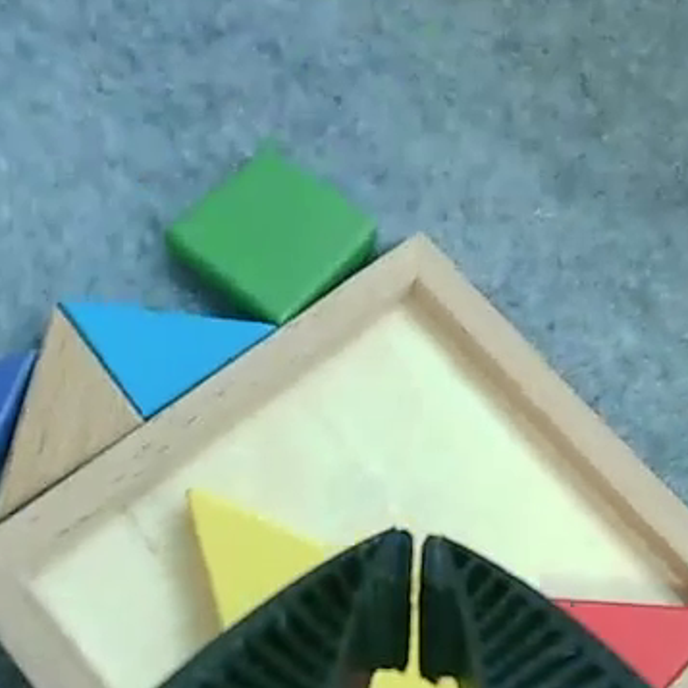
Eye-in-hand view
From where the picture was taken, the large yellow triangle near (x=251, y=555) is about 7 in away.
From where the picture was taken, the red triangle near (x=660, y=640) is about 7 in away.
